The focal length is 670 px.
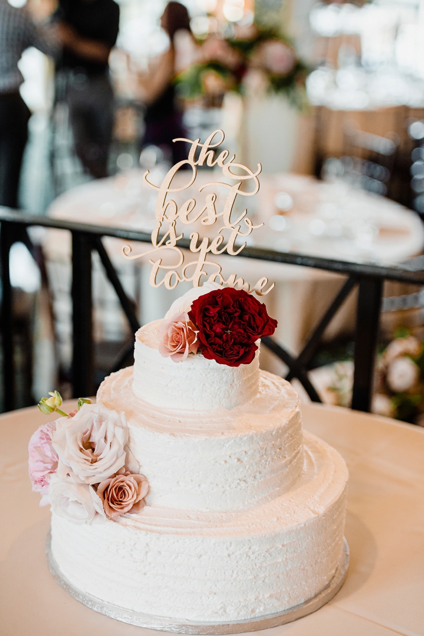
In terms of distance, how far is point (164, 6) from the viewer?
8.69 meters

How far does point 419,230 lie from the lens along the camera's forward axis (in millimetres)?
3846

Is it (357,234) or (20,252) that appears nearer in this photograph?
(357,234)

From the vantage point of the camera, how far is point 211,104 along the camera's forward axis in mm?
5648

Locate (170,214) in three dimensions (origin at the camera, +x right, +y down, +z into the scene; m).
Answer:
(-0.08, -0.19, 1.26)

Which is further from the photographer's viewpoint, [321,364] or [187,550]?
[321,364]

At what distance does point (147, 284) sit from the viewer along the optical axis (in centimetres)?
302

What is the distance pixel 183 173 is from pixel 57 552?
4.00 m

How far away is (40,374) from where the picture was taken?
3.78 m

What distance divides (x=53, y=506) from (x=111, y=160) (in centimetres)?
683

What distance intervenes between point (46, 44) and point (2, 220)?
3.87 metres

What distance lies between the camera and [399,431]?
187cm

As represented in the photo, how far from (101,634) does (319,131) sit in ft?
28.7

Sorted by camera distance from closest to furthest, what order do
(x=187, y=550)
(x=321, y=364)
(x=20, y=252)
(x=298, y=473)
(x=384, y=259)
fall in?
(x=187, y=550)
(x=298, y=473)
(x=384, y=259)
(x=321, y=364)
(x=20, y=252)

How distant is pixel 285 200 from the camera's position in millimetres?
3732

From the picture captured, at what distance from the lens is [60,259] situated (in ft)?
10.6

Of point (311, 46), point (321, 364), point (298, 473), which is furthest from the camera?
point (311, 46)

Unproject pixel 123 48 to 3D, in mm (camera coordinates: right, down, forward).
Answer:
(-1155, -3497, 8688)

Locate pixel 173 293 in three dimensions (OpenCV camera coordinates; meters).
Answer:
(-0.17, -0.11, 3.01)

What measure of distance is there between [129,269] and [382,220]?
1658 mm

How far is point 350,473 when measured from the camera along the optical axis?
5.36ft

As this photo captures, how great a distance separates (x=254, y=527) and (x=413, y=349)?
230 cm

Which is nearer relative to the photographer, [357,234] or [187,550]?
[187,550]
